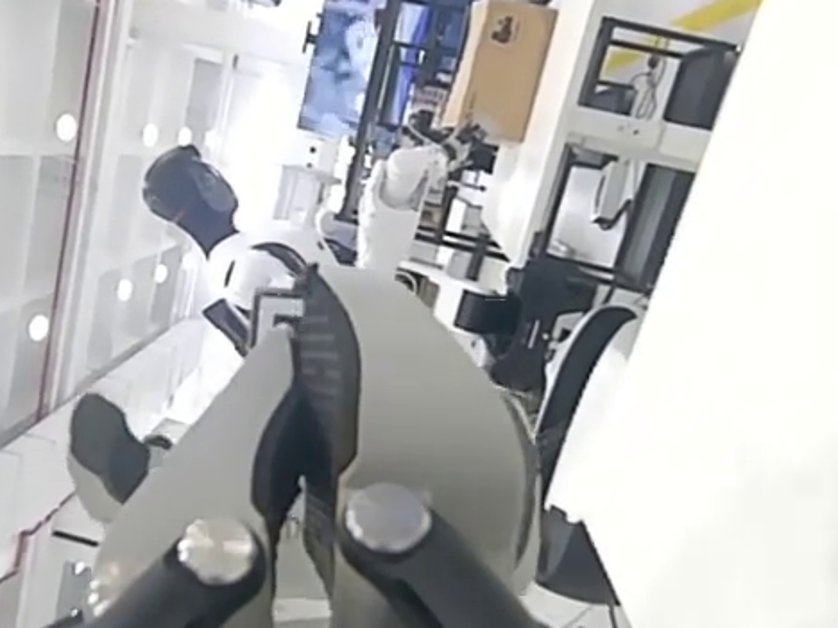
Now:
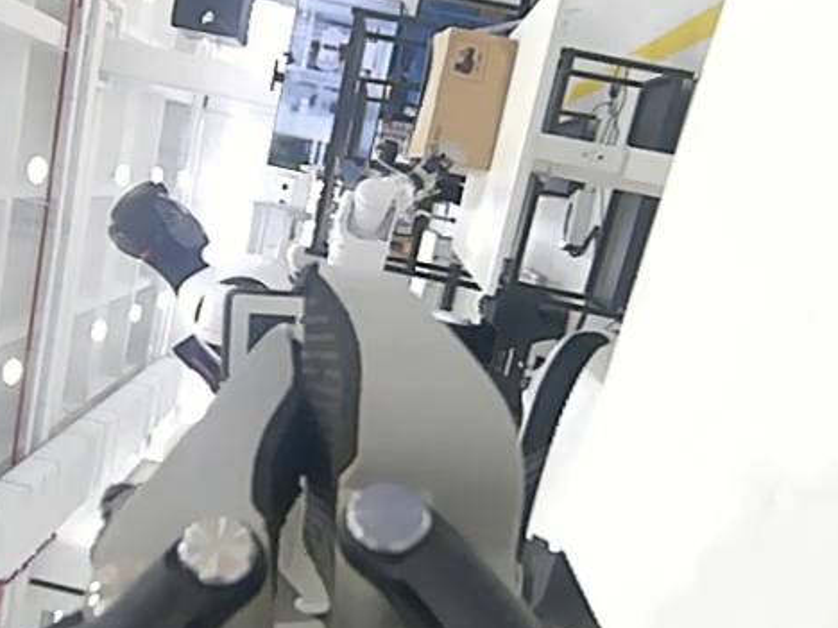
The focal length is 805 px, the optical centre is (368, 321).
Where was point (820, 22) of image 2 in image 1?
out of view
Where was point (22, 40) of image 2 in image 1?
out of view
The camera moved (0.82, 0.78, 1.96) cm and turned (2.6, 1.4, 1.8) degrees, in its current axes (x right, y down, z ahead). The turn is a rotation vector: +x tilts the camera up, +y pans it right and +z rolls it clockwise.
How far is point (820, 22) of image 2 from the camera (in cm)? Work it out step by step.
In image 1: out of view, so can't triangulate
Estimated depth: about 39.0 cm
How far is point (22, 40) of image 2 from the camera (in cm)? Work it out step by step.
In image 1: out of view, so can't triangulate
Estimated depth: about 440.5 cm
